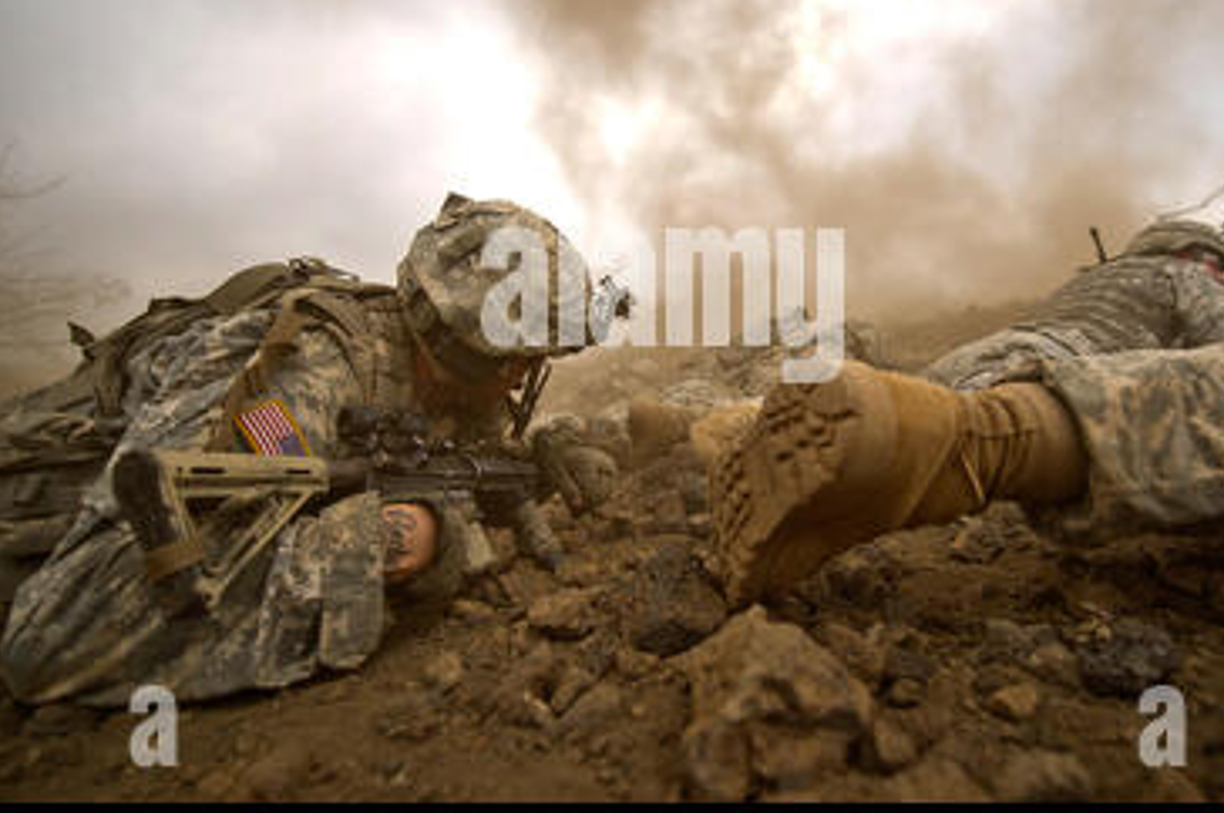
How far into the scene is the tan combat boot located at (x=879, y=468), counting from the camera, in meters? Roughly 0.525m
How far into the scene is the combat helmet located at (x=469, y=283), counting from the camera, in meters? Roughly 0.910m
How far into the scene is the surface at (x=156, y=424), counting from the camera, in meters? Roughly 0.693m
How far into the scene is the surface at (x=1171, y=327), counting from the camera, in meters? Roughly 1.339m
